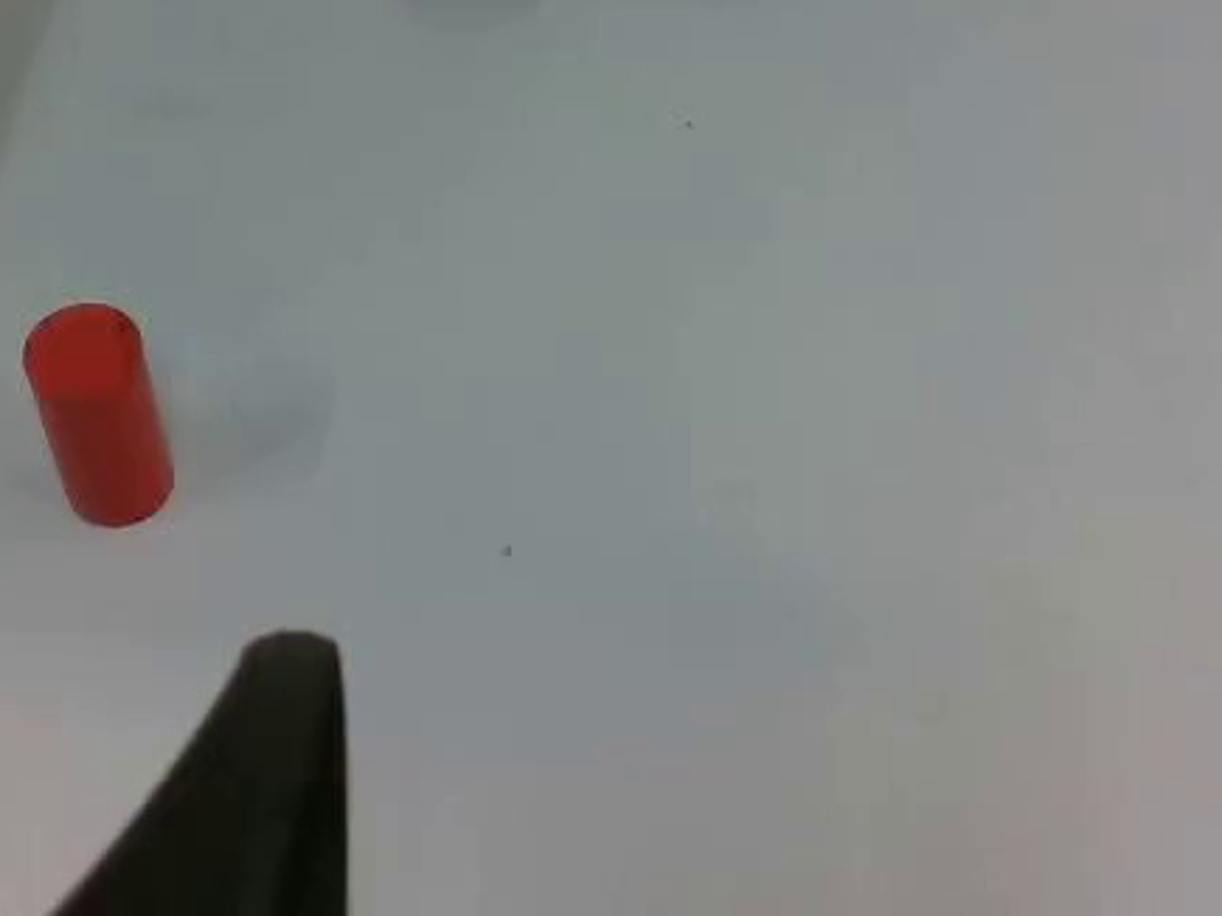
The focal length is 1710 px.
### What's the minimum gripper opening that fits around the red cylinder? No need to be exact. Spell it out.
three centimetres

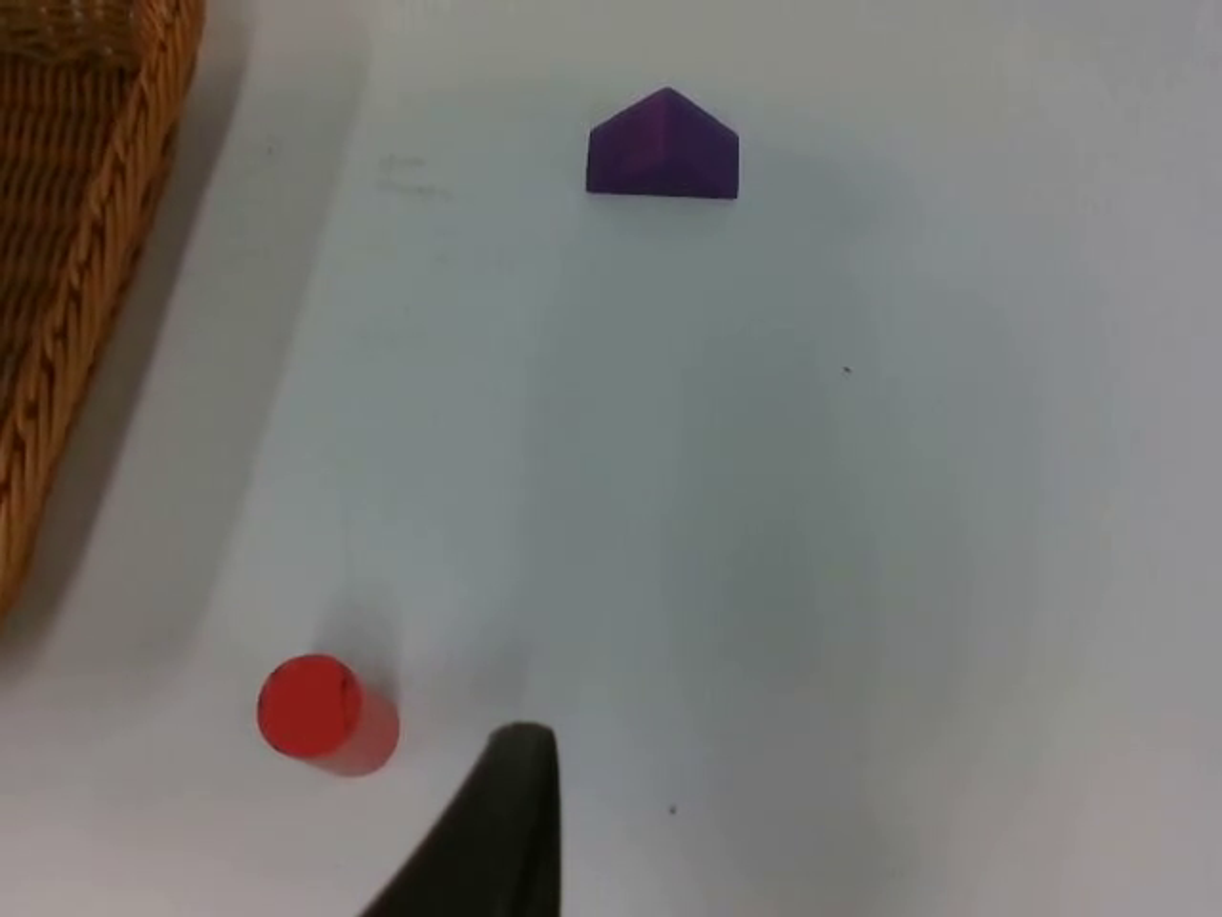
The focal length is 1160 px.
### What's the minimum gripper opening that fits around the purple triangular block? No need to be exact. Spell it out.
four centimetres

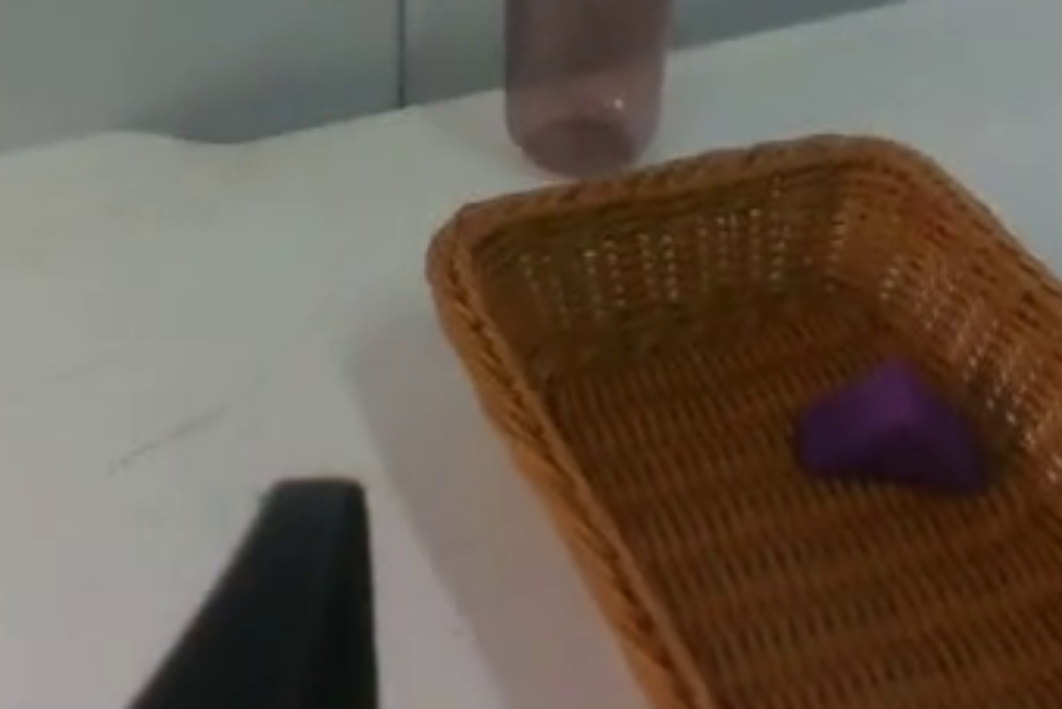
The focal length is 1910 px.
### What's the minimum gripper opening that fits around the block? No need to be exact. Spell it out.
four centimetres

